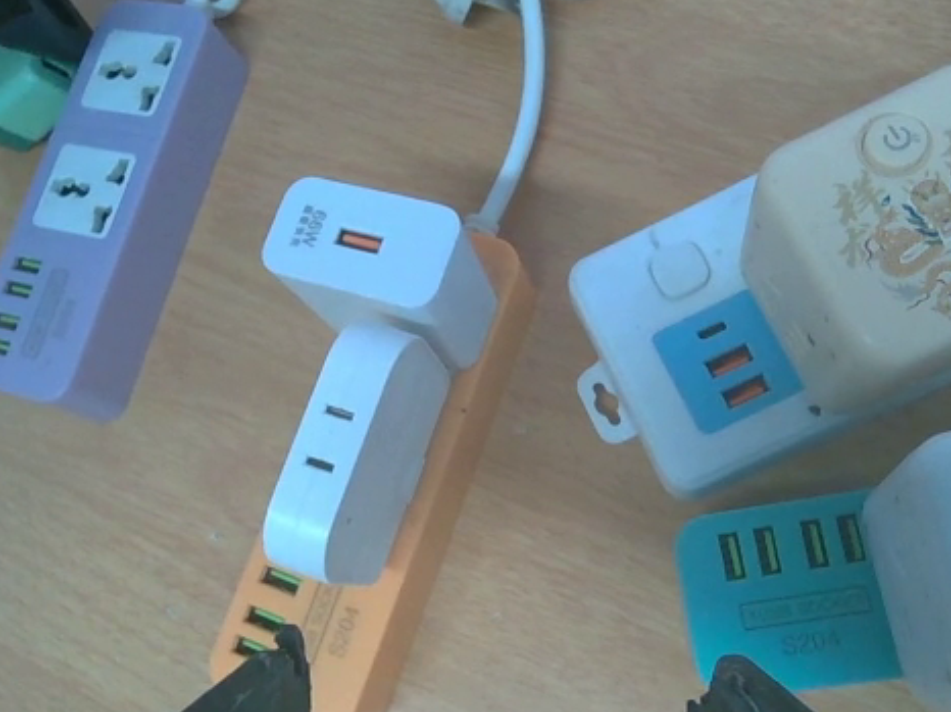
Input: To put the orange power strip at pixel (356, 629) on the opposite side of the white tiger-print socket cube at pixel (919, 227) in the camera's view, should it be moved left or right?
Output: right
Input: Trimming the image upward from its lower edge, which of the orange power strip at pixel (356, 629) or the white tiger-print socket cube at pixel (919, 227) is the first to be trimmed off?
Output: the orange power strip
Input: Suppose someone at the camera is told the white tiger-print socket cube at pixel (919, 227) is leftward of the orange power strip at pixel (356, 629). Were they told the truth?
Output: no
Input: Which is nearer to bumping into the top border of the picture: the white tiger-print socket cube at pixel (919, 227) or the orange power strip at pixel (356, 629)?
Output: the white tiger-print socket cube
